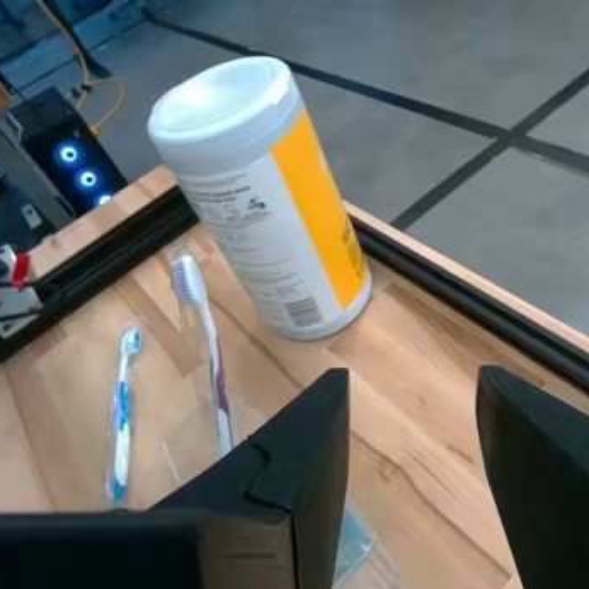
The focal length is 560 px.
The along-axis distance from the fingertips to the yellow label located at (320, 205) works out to 31.5 centimetres.
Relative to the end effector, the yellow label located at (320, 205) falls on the left.
